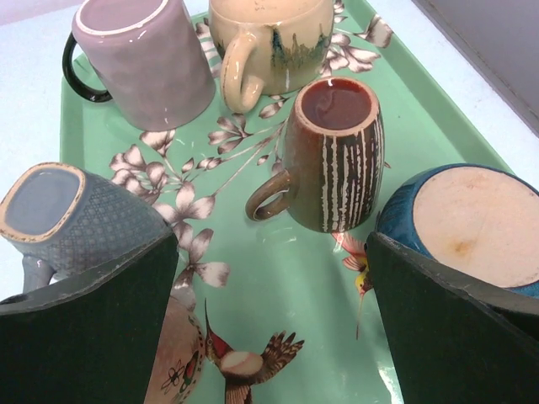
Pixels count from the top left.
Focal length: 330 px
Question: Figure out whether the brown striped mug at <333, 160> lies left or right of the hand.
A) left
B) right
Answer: B

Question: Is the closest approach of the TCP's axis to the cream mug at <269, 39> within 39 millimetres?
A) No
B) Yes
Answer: B

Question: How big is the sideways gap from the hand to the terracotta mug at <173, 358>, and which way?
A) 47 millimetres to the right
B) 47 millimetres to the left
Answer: B

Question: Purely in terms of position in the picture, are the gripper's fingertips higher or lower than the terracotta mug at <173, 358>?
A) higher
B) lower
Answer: A

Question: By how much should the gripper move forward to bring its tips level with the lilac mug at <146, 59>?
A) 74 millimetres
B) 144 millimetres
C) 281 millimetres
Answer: B

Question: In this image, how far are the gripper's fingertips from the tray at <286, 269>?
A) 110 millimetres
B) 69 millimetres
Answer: B

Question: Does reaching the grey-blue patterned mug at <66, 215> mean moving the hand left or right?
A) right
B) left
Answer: B

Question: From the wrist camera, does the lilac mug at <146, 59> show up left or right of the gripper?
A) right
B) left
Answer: B

